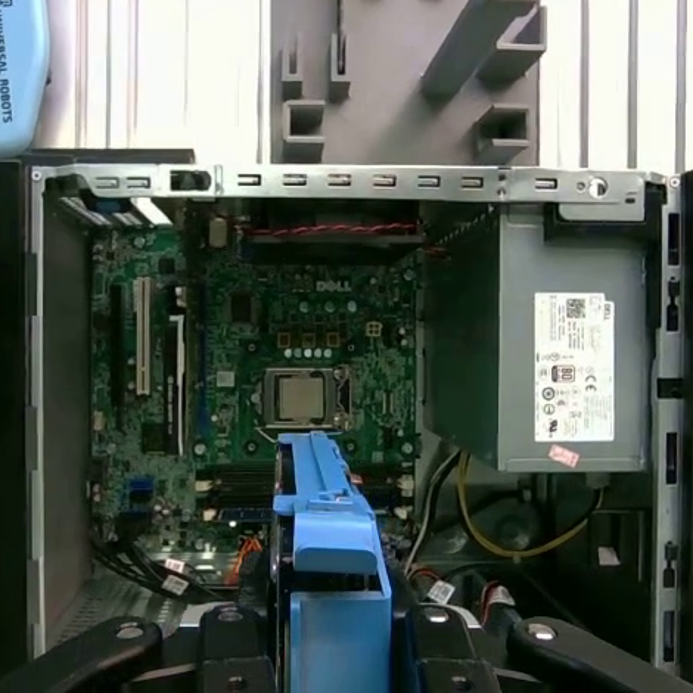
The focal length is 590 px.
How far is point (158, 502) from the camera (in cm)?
43.5
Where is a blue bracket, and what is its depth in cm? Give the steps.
Pixel: (339, 630)
Edges: (292, 567), (382, 558)
Apparent size = √((382 − 292)² + (567 − 558)²) = 90 px
Real size ≈ 1.9 cm
Distance from the camera = focal length × real size / apparent size = 590 × 1.9 / 90 = 12.5 cm
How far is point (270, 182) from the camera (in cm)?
28.2
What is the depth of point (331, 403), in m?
0.43
